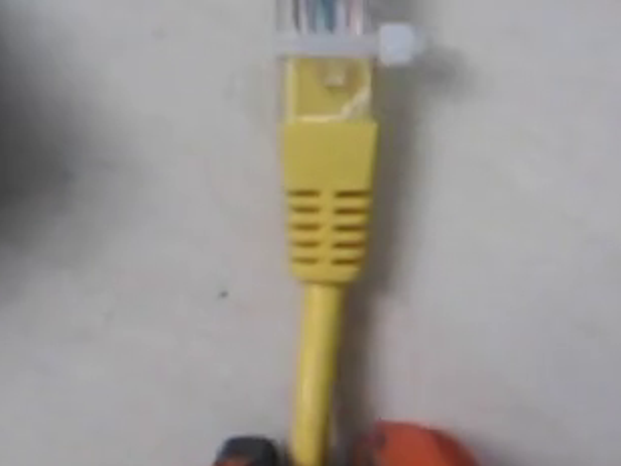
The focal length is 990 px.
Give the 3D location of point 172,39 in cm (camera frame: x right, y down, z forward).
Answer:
(-1.7, -2.3, 12.0)

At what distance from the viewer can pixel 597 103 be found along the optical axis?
118 mm

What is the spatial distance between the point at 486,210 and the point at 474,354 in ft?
0.058

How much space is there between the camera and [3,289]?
12.4 cm

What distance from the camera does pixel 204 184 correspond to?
0.398 feet

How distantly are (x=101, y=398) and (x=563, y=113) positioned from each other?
0.219ft

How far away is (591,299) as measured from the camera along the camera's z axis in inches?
4.75

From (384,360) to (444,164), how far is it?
0.025 m

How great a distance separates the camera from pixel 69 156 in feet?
0.400

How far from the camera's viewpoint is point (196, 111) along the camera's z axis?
4.74 inches

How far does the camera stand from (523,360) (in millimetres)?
122

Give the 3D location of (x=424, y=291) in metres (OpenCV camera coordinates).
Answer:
(0.014, 0.007, 0.121)

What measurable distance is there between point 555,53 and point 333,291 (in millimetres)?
38

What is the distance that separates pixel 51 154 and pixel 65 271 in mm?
15

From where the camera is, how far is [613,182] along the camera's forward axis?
119mm

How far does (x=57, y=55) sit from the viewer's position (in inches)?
4.74

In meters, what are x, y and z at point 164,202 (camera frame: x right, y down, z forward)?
(-0.018, -0.004, 0.122)

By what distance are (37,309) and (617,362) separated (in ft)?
0.236
